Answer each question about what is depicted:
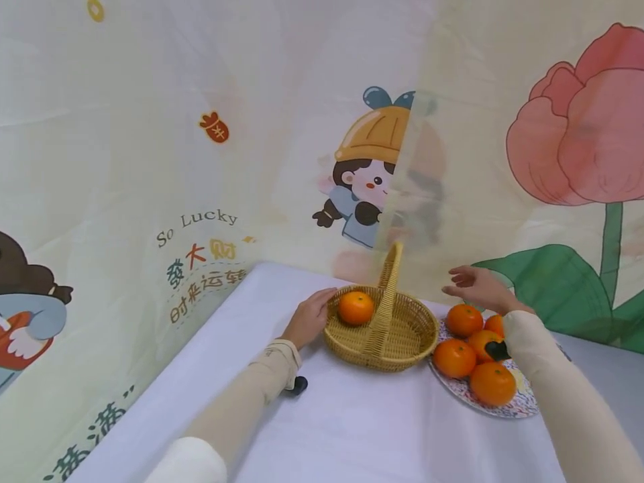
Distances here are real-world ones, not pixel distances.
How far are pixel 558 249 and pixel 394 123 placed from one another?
0.41 meters

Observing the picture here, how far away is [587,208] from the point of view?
20.56 inches

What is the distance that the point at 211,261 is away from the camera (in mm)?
810

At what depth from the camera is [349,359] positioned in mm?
606

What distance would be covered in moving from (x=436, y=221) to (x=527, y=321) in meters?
0.26

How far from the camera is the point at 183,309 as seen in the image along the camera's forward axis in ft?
2.51

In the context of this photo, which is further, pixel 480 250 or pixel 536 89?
pixel 480 250

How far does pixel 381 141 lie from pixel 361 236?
243 mm

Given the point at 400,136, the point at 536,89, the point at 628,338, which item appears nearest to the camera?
the point at 536,89

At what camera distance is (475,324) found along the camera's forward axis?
64.5 centimetres

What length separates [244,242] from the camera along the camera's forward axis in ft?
2.57

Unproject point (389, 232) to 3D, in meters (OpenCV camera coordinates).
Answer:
(0.147, -0.022, 0.680)

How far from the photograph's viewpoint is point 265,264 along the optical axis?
0.85 m

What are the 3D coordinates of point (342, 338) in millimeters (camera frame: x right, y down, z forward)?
(45, 233, 680)

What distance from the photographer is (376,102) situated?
0.56 m

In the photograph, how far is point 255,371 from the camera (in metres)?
0.47

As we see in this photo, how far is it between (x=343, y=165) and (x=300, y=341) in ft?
1.27

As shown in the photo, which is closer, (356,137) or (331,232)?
(356,137)

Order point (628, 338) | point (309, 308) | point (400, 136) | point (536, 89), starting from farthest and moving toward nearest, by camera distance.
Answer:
point (628, 338) > point (309, 308) > point (400, 136) > point (536, 89)

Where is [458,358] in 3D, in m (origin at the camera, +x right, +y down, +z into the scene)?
(0.253, 0.243, 0.568)

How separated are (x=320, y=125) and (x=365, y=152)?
0.10m

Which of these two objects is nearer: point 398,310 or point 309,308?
point 309,308

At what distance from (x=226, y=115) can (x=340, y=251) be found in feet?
1.32
